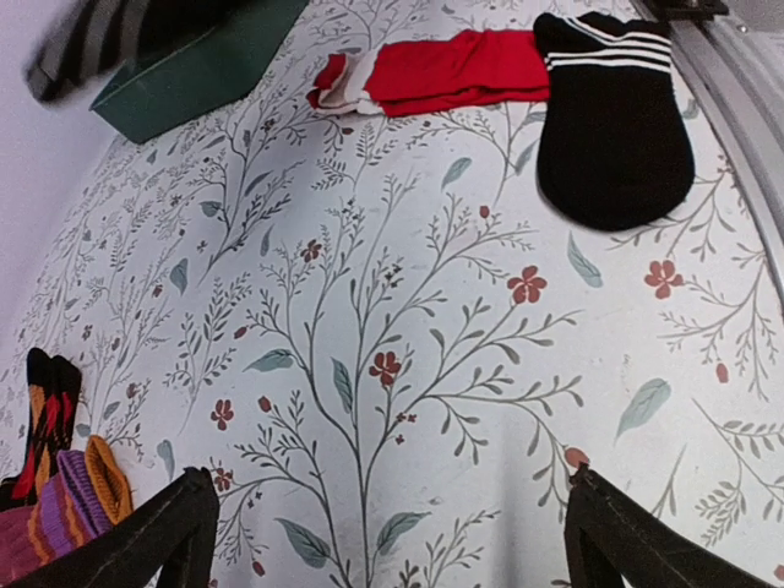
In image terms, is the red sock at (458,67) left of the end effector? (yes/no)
no
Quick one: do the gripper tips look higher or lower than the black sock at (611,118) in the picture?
In the picture, the gripper tips appear lower than the black sock at (611,118).
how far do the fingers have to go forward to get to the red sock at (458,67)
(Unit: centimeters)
Close to 23.3 centimeters.
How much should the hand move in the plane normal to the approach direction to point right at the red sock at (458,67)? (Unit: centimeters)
Go 4.7 centimeters right and 11.3 centimeters up.
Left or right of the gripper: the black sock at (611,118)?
I'd say right.
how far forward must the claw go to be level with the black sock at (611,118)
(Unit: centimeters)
The black sock at (611,118) is 15.0 centimeters ahead.
